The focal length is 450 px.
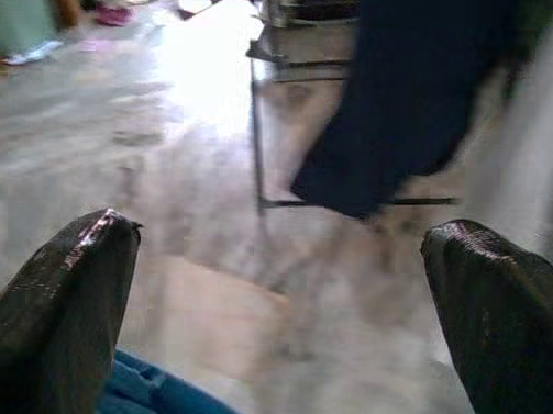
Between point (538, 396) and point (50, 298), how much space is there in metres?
0.07

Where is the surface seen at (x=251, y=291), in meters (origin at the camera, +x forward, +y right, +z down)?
(0.977, -0.056, 0.186)

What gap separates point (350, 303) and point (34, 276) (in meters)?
0.91

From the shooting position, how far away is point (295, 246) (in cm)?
106.2

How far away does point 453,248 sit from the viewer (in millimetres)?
89

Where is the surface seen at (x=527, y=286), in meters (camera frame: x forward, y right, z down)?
(0.070, 0.039, 0.012)

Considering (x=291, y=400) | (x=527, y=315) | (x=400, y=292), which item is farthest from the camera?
(x=400, y=292)

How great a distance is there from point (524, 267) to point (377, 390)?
0.83 meters

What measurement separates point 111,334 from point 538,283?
73 millimetres

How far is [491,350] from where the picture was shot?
0.247ft

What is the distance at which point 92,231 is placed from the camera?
0.08 meters

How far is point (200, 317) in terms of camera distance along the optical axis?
934 millimetres

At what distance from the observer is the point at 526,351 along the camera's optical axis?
0.07 meters

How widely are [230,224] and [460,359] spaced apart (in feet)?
3.48

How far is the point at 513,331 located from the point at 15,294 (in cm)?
7.5

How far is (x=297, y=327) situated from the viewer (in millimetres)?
906

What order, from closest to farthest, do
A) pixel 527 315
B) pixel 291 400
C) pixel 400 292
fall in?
pixel 527 315 → pixel 291 400 → pixel 400 292

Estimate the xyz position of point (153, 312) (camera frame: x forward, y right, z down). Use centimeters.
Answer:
(95.2, -26.8, 23.0)

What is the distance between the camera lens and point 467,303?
0.08 metres

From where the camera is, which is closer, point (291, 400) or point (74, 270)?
point (74, 270)

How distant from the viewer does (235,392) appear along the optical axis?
0.82 metres

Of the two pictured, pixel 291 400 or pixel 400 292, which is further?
pixel 400 292
